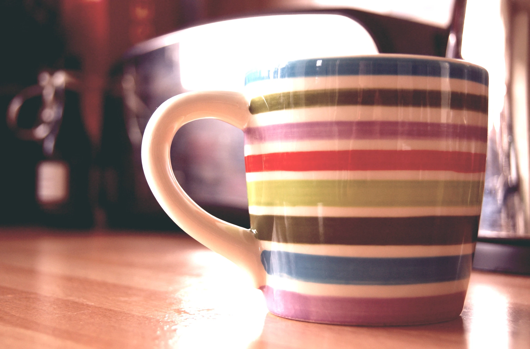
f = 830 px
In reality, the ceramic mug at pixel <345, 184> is 13.2 cm wide.
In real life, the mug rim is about 9.4 cm long.
